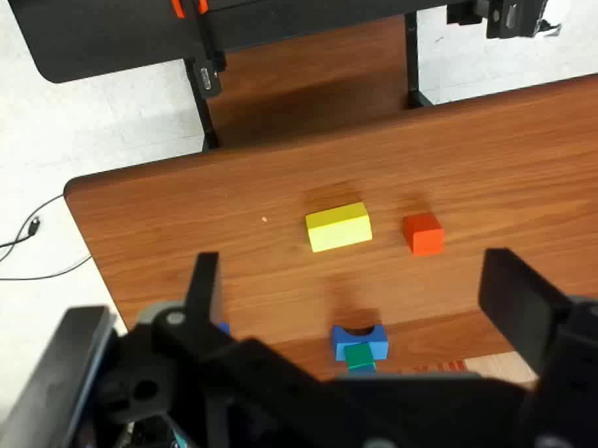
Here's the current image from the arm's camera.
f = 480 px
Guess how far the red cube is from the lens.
Approximately 48.0 cm.
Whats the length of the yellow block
6.3 cm, roughly.
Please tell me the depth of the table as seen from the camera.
That's 48.3 cm.
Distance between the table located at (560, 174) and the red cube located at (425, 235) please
Best guess: 15.0 cm.
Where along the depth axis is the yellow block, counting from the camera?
47.7 cm from the camera.
